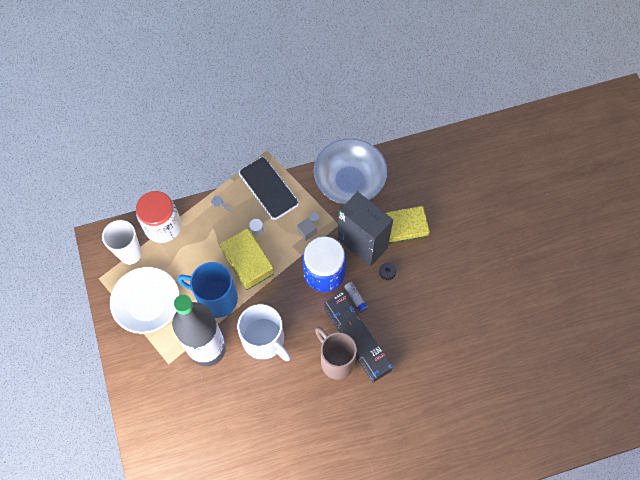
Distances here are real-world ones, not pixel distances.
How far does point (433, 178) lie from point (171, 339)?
0.66 m

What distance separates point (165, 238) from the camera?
5.479ft

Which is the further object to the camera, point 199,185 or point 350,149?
point 199,185

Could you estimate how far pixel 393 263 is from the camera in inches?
65.88

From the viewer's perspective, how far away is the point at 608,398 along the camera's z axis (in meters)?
1.56

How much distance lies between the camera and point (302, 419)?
61.09 inches

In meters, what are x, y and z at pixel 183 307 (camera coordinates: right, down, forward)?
(-0.228, 0.112, 1.324)

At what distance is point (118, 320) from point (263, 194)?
1.328 ft

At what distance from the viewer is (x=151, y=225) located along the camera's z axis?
1.61 meters

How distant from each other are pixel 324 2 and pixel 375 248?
64.95 inches

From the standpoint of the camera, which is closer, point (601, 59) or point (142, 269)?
point (142, 269)

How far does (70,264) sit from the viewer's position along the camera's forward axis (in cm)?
257.7

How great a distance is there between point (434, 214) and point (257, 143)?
115.9 cm

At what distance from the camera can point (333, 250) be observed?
1.57 meters

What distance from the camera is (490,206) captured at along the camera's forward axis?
172.2 centimetres

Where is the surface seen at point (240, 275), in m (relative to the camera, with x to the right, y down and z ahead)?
(-0.162, 0.072, 1.621)

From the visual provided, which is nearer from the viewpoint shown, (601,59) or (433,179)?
(433,179)
